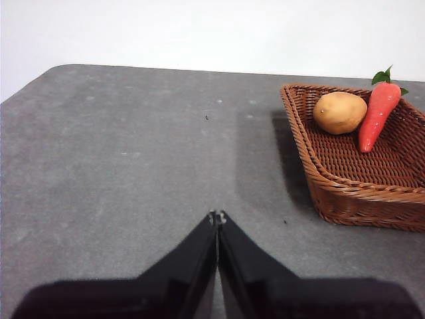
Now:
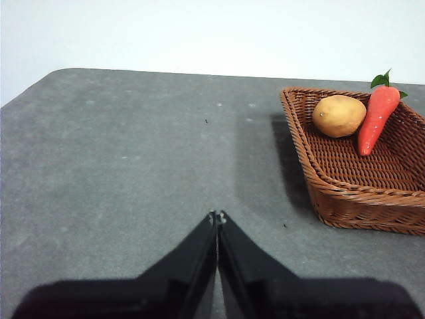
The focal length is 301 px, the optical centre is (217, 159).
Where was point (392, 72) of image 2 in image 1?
[393, 69]
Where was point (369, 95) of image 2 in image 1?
[370, 92]
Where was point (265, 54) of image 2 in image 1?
[266, 50]
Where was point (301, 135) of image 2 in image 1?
[302, 131]
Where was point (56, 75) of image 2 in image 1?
[55, 71]
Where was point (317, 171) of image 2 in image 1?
[318, 167]
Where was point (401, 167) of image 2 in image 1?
[401, 164]
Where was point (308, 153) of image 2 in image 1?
[309, 150]
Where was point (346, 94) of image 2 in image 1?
[347, 90]
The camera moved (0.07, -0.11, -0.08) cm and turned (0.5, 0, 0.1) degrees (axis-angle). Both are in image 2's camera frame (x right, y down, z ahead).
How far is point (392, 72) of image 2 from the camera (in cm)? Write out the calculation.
Match in image 1: (393, 69)
Lens distortion: small
Without the rotation = (393, 69) rotated by (-0.5, 0, -0.1) degrees = (392, 72)
Parallax in x = 392 - 392 = 0 px, too small to triangulate
Depth ~ 78.5 cm
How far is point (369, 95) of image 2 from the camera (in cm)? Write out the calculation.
Match in image 1: (370, 92)
Lens distortion: small
Without the rotation = (370, 92) rotated by (-0.5, 0, -0.1) degrees = (370, 94)
Parallax in x = 370 - 369 = 1 px, too small to triangulate
Depth ~ 47.8 cm
